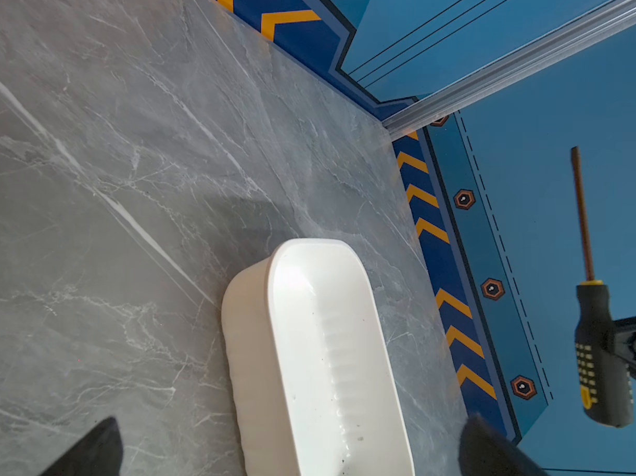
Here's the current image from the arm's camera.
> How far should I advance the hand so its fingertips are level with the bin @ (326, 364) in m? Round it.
Approximately 0.21 m
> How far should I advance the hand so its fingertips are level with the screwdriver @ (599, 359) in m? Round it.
Approximately 0.12 m
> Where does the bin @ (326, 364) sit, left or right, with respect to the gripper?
Right
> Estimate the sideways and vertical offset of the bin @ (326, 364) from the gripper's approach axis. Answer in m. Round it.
Right by 0.04 m, down by 0.19 m
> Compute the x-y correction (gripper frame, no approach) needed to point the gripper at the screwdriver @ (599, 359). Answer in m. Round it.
Right by 0.22 m, down by 0.10 m
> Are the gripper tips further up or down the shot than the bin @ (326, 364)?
Down
